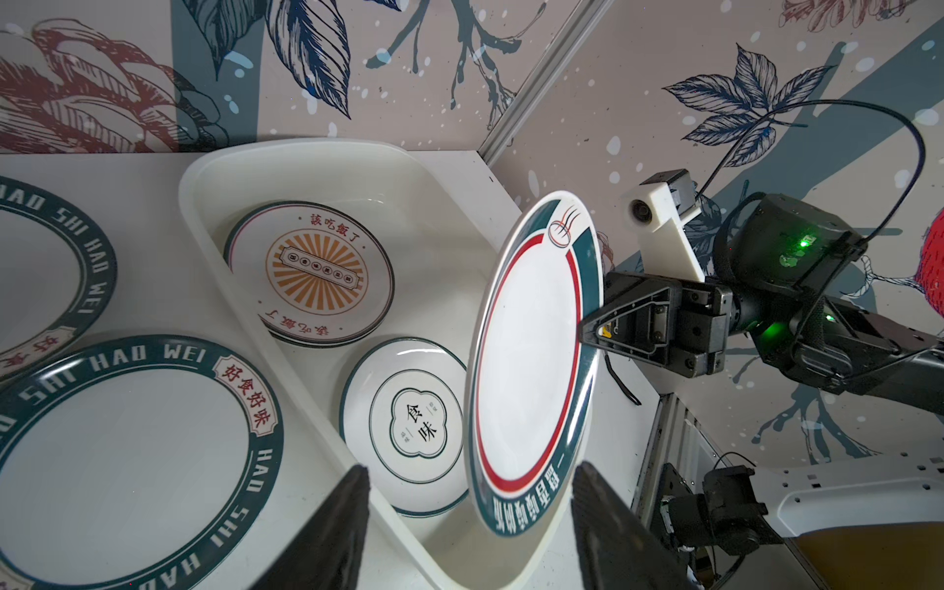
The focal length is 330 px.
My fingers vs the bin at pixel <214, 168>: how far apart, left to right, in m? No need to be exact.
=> Left: 0.24 m
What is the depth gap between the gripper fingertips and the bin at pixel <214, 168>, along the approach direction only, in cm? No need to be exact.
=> Around 26 cm
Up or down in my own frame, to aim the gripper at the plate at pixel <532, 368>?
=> Down
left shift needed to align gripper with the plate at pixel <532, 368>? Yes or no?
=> No
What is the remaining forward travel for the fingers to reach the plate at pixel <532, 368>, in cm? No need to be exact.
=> Around 10 cm
